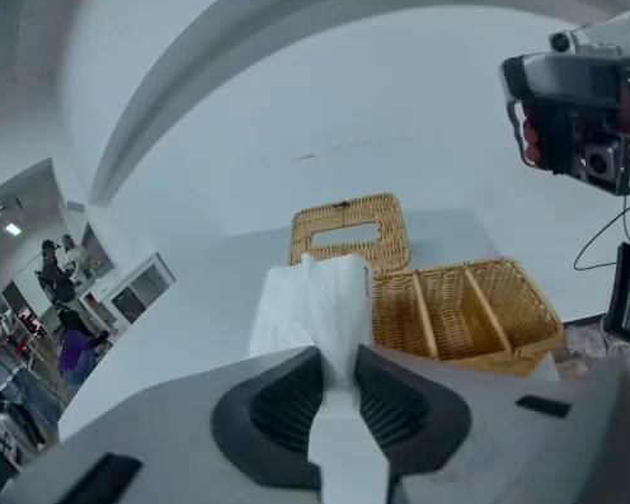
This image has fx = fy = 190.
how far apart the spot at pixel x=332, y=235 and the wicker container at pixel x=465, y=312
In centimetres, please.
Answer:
21.6 centimetres
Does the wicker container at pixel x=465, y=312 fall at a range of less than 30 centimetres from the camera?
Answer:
yes
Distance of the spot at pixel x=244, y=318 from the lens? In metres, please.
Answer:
0.391 metres
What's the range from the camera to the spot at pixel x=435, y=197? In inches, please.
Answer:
20.0 inches
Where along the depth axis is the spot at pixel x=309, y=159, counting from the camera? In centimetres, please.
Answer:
58.0 centimetres
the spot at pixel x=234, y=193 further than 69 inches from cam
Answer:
no
